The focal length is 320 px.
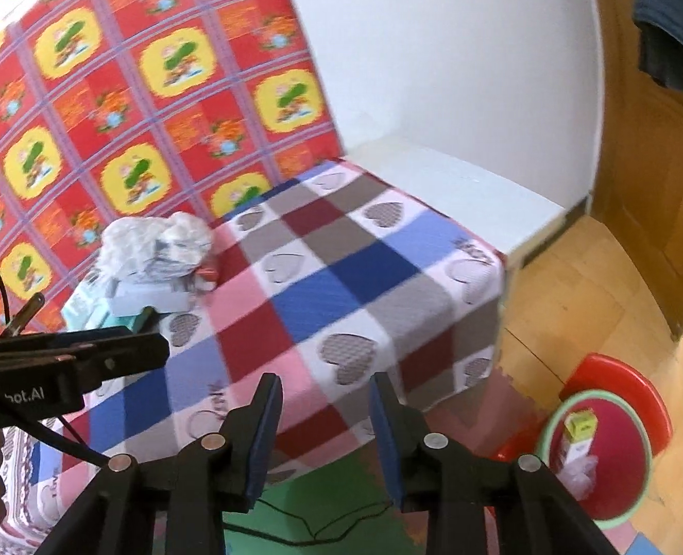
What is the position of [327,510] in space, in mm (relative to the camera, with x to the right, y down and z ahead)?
(-35, 698, 765)

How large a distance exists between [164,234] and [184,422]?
0.841 feet

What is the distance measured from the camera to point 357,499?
0.775m

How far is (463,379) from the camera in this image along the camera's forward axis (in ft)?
1.244

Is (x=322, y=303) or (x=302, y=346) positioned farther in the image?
(x=322, y=303)

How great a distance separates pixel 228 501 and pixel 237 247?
421 millimetres

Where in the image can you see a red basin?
(615, 465)

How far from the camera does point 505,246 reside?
316 mm

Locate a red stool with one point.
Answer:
(636, 382)

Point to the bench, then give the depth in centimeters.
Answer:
(327,284), 34.1 centimeters

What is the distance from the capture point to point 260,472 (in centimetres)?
7.4

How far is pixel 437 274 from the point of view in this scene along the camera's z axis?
12.23 inches

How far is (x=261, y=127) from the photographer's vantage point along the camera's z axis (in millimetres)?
500

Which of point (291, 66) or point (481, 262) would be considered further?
point (291, 66)

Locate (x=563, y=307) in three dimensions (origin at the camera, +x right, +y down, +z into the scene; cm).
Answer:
(89.6, 10.4, 104.3)

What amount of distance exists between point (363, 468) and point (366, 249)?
78.0 cm

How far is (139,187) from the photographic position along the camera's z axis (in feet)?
1.455

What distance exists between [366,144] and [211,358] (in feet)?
1.638

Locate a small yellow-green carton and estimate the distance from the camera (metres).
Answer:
(579, 431), 0.397 metres

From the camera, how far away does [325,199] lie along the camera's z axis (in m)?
0.477

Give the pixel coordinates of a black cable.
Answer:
[307,543]
